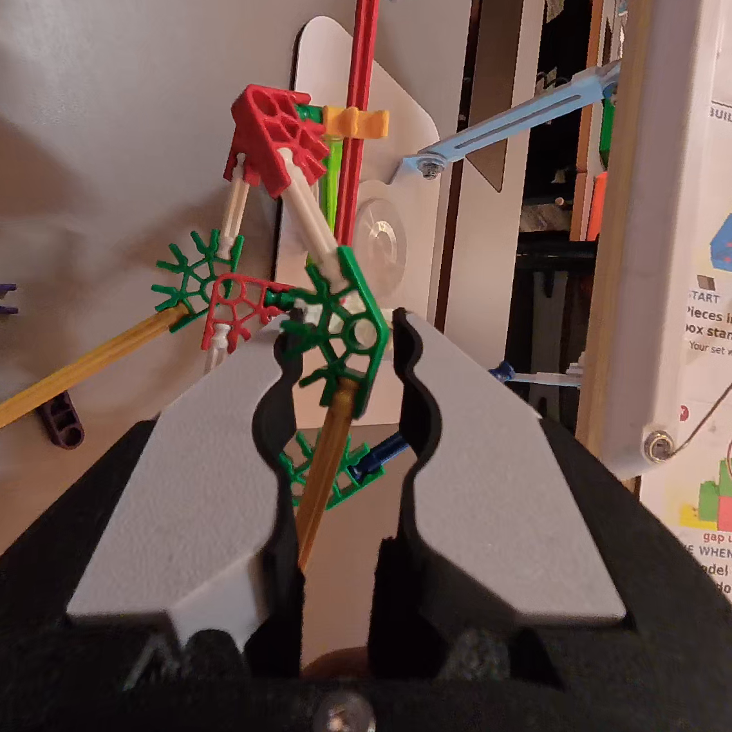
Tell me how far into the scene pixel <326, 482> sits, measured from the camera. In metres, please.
approx. 0.124 metres
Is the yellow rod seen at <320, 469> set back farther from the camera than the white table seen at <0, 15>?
no
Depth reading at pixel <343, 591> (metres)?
approx. 0.346 metres
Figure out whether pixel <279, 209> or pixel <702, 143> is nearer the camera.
pixel <702, 143>
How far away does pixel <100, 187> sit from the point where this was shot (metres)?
approx. 0.190 metres
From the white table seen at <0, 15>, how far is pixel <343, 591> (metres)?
approx. 0.336 metres
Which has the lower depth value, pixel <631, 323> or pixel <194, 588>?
pixel <194, 588>
